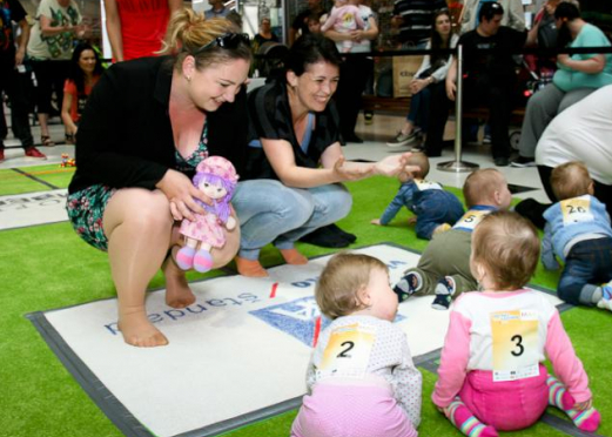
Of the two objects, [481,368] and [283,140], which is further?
[283,140]

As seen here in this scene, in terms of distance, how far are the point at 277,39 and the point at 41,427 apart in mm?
9609

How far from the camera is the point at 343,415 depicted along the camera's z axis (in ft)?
4.82

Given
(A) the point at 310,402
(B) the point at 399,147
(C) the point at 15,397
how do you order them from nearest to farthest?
(A) the point at 310,402 → (C) the point at 15,397 → (B) the point at 399,147

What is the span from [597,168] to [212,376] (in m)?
2.25

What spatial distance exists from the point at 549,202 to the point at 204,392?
9.15 ft

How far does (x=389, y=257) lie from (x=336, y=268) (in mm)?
1518

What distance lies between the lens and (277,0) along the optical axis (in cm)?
1109

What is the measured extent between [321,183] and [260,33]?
8.20 m

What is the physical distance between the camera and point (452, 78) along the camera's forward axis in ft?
19.9

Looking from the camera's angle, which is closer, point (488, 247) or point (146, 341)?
point (488, 247)

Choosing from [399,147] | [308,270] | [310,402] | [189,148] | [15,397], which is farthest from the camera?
[399,147]

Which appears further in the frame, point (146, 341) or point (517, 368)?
point (146, 341)

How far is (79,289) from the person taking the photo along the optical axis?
2.83 m

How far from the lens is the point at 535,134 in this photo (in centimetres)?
552

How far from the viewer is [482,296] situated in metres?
1.67

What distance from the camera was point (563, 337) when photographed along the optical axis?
1674 millimetres

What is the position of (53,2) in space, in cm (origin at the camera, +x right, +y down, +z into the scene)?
(-243, -207, 711)

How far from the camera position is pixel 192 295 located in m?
2.62

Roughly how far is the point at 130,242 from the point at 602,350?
139 centimetres

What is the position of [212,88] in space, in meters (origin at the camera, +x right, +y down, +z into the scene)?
(-0.27, -0.38, 2.16)

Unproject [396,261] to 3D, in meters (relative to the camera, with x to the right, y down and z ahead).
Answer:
(0.38, 0.18, 3.10)

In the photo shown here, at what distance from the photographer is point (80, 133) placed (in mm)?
2271
